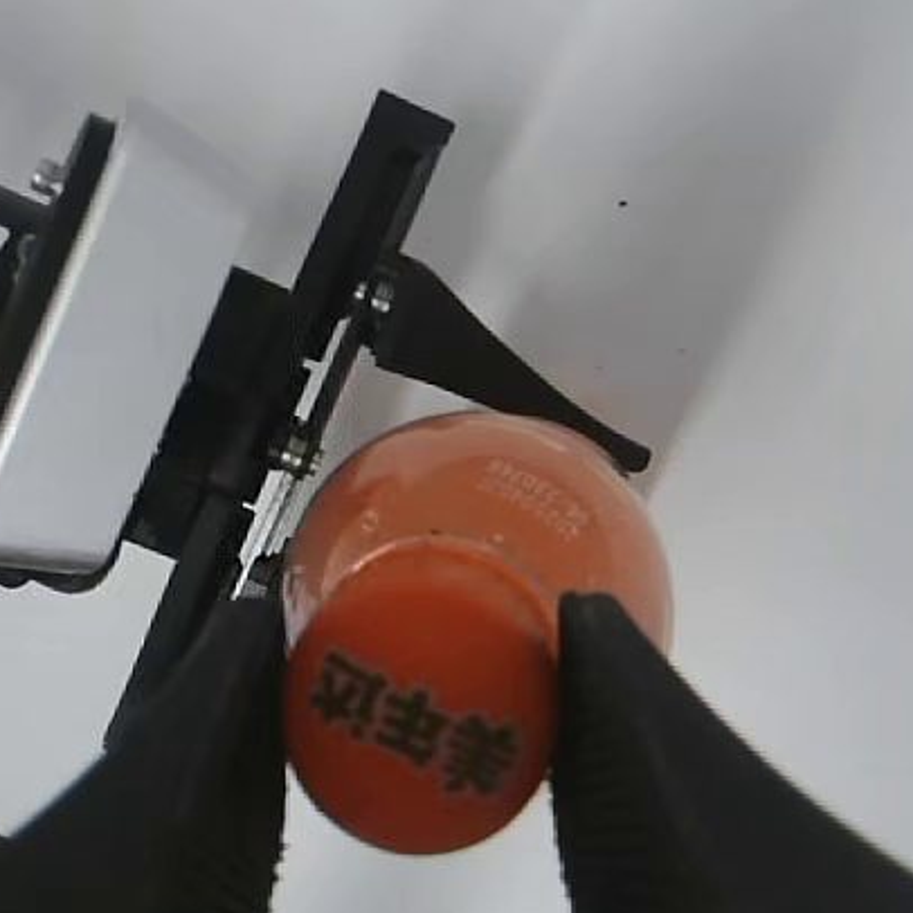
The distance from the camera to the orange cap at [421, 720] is 11.0cm.
